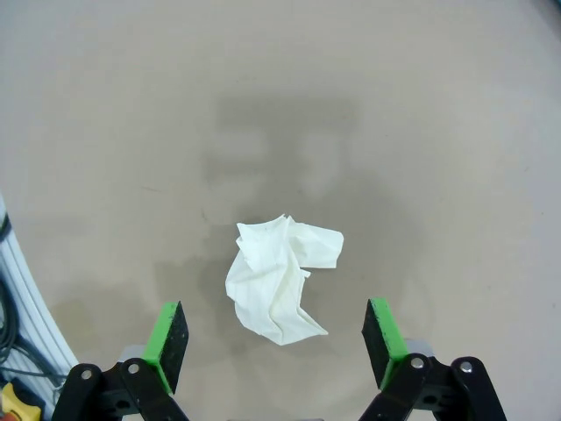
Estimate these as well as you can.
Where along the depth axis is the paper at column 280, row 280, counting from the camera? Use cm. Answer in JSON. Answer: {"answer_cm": 15.7}
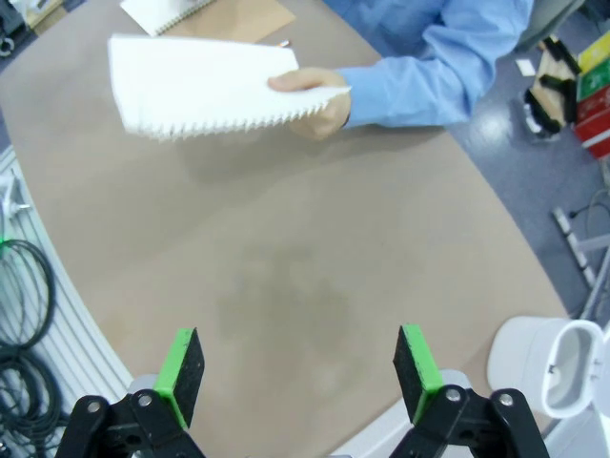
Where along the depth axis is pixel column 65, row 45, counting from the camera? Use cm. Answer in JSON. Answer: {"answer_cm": 47.1}
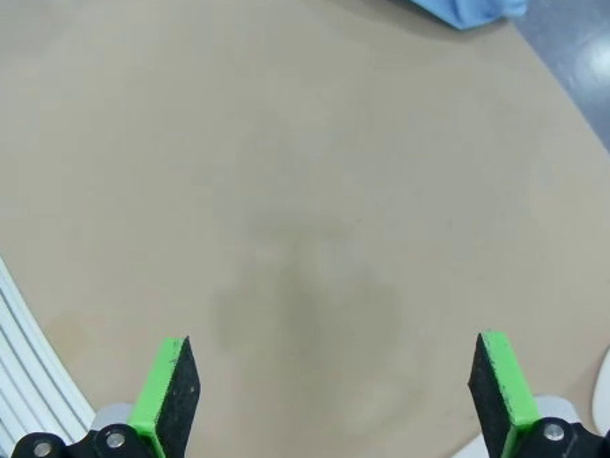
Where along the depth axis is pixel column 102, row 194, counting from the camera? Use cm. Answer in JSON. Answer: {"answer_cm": 45.7}
